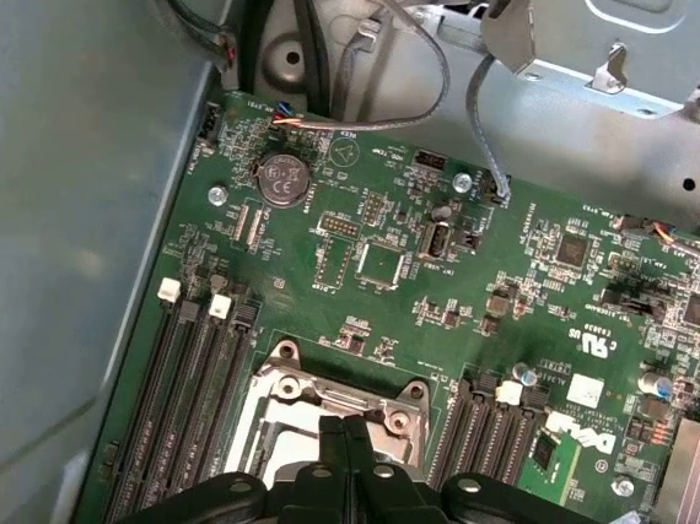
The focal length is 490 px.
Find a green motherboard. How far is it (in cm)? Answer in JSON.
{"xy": [370, 248], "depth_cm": 20.2}
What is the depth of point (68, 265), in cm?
13.6
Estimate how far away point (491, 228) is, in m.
0.202
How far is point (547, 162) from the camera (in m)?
0.217
